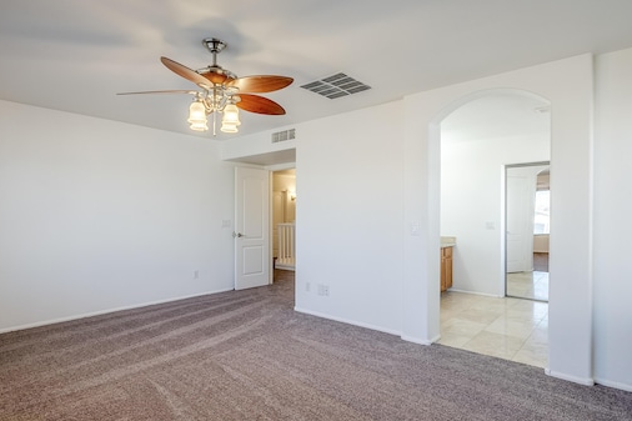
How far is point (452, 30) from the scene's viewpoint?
2.49 meters

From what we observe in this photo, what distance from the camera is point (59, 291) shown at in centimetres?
401

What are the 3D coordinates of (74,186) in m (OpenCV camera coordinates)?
(-3.14, -0.31, 4.16)

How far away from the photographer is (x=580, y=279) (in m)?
2.91

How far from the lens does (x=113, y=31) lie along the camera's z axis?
2303 millimetres

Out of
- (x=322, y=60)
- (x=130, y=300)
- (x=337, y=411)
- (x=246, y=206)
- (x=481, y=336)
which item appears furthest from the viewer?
(x=246, y=206)

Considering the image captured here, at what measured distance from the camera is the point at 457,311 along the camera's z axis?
488 cm

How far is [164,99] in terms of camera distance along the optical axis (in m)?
3.65

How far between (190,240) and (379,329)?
3241mm

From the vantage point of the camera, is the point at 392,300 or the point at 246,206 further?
the point at 246,206

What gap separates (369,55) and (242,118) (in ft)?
7.12

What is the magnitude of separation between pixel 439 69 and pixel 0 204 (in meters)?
4.85

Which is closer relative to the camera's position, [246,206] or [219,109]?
[219,109]

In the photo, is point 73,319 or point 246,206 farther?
point 246,206

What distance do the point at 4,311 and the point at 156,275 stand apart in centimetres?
178

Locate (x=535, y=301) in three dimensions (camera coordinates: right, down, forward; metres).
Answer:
(3.37, 1.42, 5.51)

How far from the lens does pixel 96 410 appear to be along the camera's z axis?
2202mm

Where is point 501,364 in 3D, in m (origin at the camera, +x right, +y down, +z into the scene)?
(1.67, 1.40, 3.19)

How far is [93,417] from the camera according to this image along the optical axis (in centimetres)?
212

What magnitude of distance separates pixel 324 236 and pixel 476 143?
335 centimetres

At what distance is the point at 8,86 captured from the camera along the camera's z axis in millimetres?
3234

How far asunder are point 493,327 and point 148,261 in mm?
4715

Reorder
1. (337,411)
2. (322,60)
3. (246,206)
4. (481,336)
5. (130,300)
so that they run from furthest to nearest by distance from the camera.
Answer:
(246,206) > (130,300) > (481,336) > (322,60) > (337,411)
